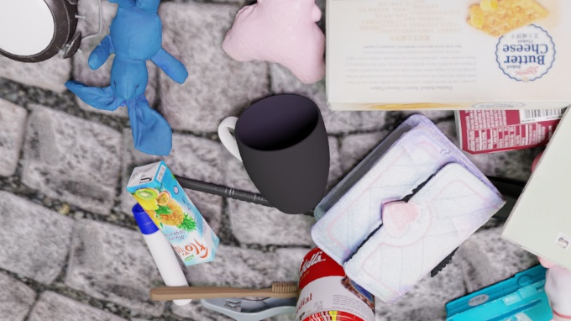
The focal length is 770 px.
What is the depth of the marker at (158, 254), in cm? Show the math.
Edges: (138, 203), (186, 304)
True span parallel to the image plane ≈ 12.5 cm
Span in pixels = √((186 − 138)² + (304 − 203)²) = 112 px
Depth = focal length × true span / span in pixels = 770 × 12.5 / 112 = 85.9 cm
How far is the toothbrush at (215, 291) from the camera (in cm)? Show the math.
Edges: (150, 293), (298, 289)
True span parallel to the image plane ≈ 16.8 cm
Span in pixels = √((298 − 150)² + (293 − 289)²) = 148 px
Depth = focal length × true span / span in pixels = 770 × 16.8 / 148 = 87.4 cm
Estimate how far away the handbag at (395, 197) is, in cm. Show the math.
Edges: (343, 269), (464, 153)
True span parallel to the image plane ≈ 16.3 cm
Span in pixels = √((464 − 343)² + (269 − 153)²) = 168 px
Depth = focal length × true span / span in pixels = 770 × 16.3 / 168 = 74.7 cm
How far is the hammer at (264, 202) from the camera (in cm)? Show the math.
Edges: (178, 182), (449, 263)
True span parallel to the image plane ≈ 30.0 cm
Span in pixels = √((449 − 178)² + (263 − 182)²) = 283 px
Depth = focal length × true span / span in pixels = 770 × 30.0 / 283 = 81.6 cm
